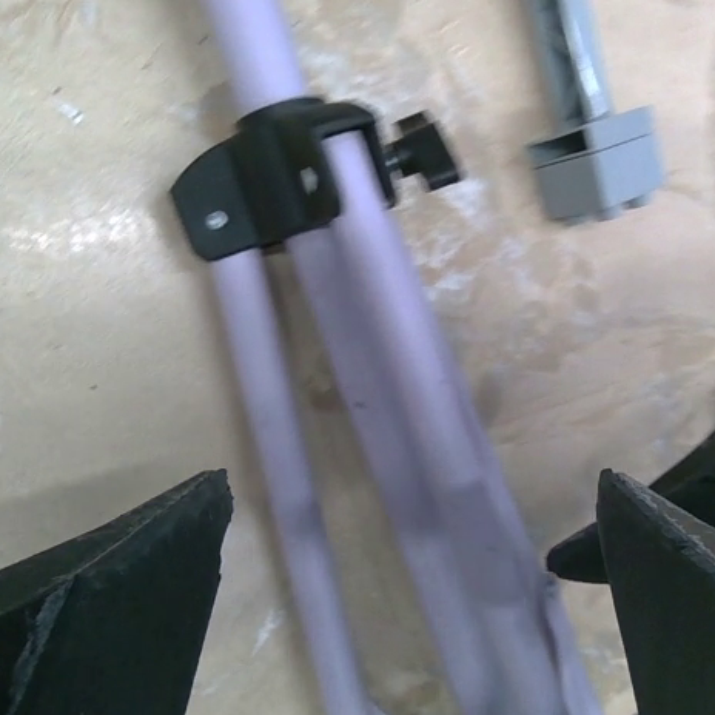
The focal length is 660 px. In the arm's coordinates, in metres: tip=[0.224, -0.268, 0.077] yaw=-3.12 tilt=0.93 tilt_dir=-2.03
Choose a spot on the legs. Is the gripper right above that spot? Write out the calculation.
Legs: pixel (402, 384)
Going straight down, the gripper lands at: (311, 446)
Gap right in the picture ≈ 0.012 m
Gap up in the picture ≈ 0.021 m
Picture right, in the arm's axes = (cos(yaw), sin(yaw)) = (cos(-3.12), sin(-3.12)) = (-1.000, -0.022)
Picture up, in the arm's axes = (-sin(yaw), cos(yaw)) = (0.022, -1.000)
Move = gap right × picture right + gap up × picture up = 0.012 × (-1.000, -0.022) + 0.021 × (0.022, -1.000) = (-0.012, -0.021) m
Goal = tip + move = (0.224, -0.268) + (-0.012, -0.021) = (0.212, -0.289) m
Distance to move = √((-0.012)² + (-0.021)²) = 0.024 m
Lined up (within 0.02 m)? 0.024 ≥ 0.02, so no
